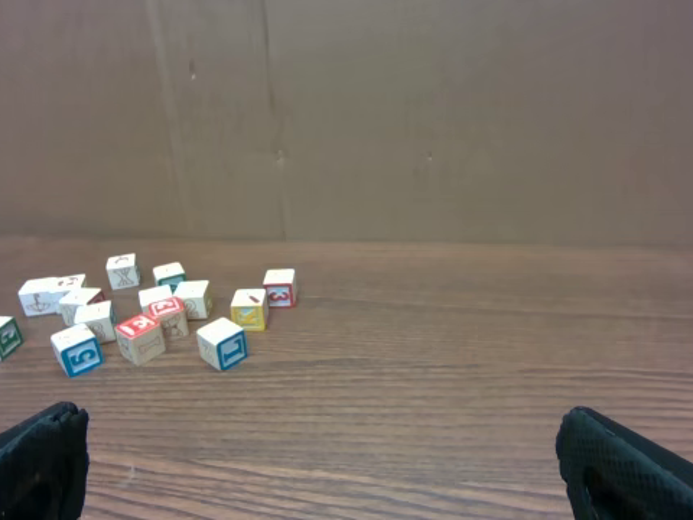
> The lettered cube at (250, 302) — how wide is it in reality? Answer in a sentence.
It measures about 0.034 m.
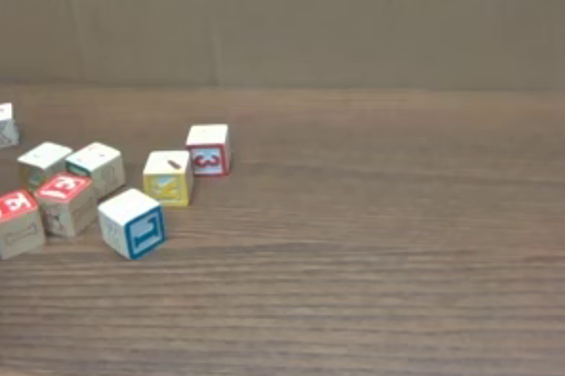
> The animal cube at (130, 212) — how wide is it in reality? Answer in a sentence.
It measures about 0.043 m.
